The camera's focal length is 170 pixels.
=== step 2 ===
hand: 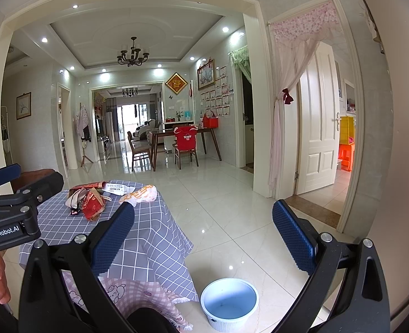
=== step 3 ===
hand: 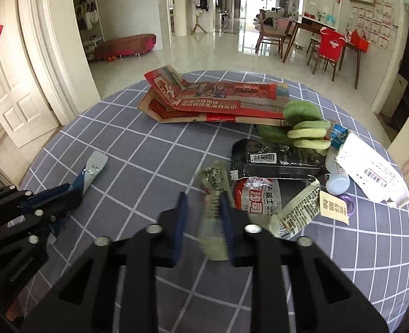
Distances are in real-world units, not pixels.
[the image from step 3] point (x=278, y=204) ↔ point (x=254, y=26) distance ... 493 cm
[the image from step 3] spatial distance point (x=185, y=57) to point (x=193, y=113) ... 238 cm
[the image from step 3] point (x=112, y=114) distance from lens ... 19 cm
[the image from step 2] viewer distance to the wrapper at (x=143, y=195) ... 51 cm
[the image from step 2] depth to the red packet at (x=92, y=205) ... 42 cm
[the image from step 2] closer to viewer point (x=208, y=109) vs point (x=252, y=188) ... point (x=252, y=188)
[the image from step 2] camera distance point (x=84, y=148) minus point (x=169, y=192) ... 150 cm
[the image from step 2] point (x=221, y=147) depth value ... 344 cm
